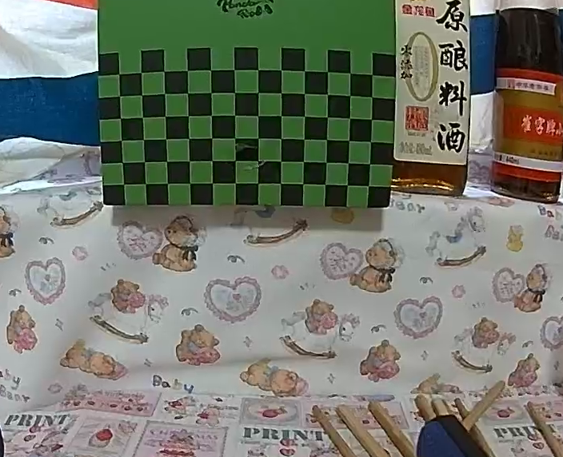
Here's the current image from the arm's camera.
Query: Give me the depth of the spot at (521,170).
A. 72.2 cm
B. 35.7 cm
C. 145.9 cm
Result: B. 35.7 cm
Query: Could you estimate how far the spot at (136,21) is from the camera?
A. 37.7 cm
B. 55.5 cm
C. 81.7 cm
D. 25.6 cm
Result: D. 25.6 cm
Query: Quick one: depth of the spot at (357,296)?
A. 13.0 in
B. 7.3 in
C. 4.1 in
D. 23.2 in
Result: A. 13.0 in
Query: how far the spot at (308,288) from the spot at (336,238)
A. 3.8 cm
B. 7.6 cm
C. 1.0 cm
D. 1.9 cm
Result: A. 3.8 cm
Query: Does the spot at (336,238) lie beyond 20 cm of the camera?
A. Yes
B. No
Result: A. Yes
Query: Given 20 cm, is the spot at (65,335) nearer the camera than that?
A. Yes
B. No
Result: B. No
